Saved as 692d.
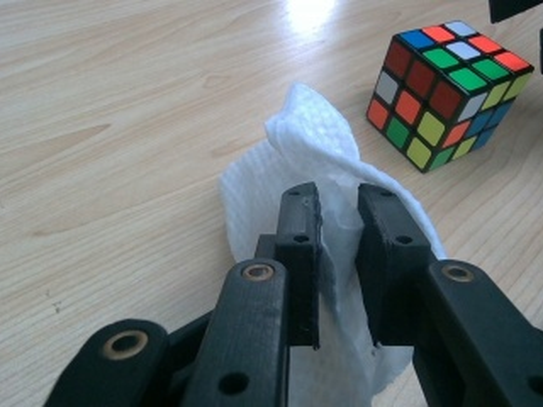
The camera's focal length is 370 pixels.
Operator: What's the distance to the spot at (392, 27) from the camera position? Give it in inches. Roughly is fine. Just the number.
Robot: 12
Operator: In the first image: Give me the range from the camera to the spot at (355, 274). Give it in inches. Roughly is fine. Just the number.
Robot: 4
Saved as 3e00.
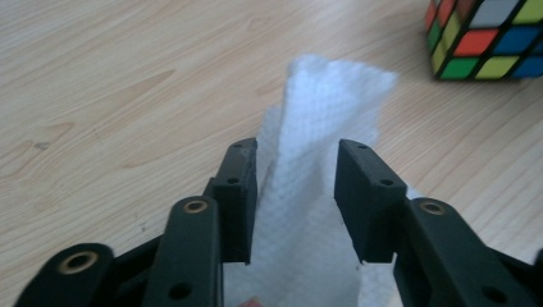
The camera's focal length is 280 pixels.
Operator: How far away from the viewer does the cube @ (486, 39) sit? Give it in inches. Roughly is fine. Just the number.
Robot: 6
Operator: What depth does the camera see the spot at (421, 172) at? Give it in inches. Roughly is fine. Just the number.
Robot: 6
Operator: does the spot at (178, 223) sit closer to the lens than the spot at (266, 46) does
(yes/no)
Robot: yes
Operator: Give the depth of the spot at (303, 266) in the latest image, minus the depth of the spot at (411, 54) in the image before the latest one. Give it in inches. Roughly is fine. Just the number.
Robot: -3
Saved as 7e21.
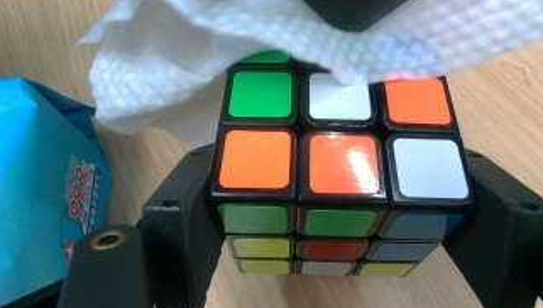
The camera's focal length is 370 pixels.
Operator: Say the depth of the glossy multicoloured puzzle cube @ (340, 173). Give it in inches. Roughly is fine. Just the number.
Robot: 3
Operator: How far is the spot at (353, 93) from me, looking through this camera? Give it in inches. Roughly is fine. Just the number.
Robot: 3
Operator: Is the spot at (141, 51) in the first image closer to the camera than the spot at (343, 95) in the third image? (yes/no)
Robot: no
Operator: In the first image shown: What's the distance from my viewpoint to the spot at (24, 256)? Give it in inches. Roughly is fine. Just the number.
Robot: 7
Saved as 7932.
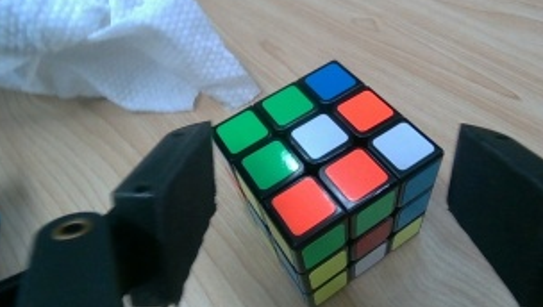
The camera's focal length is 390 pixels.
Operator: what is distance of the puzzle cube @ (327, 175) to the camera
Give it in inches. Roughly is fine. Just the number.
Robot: 5
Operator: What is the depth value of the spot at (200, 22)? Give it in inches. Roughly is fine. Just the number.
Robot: 7
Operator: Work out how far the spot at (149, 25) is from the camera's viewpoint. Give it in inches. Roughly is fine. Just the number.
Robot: 7
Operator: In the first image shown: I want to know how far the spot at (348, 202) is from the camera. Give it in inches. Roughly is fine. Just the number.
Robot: 4
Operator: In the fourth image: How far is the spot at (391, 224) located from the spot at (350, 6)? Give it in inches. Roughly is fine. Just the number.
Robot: 7
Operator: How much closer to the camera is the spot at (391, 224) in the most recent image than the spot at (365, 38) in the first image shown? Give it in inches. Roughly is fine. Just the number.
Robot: 7
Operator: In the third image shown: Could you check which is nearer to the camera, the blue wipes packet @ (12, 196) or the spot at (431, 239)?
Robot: spot at (431, 239)
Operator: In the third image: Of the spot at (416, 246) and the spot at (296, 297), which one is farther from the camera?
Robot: spot at (296, 297)
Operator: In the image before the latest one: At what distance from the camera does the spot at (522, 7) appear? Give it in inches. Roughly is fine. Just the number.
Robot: 3
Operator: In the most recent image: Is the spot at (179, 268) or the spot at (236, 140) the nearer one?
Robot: spot at (179, 268)
